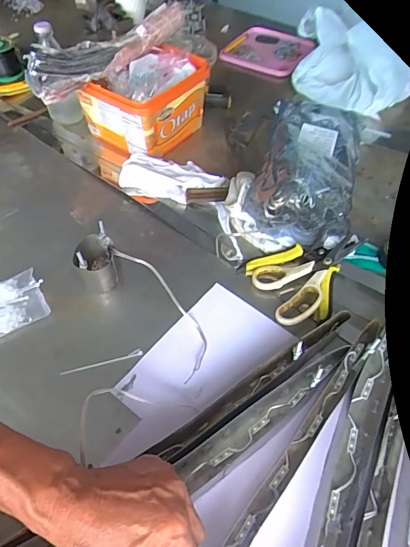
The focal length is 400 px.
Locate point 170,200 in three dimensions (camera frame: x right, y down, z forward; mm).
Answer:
(-58, -120, 657)

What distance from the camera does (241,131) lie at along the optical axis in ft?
2.50

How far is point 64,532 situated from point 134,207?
0.48m

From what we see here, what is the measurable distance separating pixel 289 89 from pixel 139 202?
420 millimetres

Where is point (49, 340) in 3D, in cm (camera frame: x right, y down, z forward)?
(-19.8, 8.5, 50.7)

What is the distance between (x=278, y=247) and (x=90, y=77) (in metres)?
0.42

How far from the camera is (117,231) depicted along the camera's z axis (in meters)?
0.62

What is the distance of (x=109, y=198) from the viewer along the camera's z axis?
672mm

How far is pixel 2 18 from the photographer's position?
1228mm

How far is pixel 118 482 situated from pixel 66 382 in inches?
8.42

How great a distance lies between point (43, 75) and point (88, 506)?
2.000 ft

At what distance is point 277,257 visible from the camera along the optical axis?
571 millimetres

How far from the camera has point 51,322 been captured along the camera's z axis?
52.5cm

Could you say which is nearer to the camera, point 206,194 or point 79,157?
point 206,194

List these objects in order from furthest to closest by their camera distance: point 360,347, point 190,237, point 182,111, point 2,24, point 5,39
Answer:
point 2,24
point 5,39
point 182,111
point 190,237
point 360,347

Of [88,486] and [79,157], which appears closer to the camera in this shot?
[88,486]

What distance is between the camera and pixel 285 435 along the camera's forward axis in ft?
1.42

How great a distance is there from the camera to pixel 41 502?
0.27 meters

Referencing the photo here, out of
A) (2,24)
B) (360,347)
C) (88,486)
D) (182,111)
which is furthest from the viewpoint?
(2,24)

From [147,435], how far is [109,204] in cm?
38.0

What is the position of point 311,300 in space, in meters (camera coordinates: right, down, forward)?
(0.141, 0.036, 0.532)

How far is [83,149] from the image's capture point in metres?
0.77

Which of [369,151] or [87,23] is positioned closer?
[369,151]
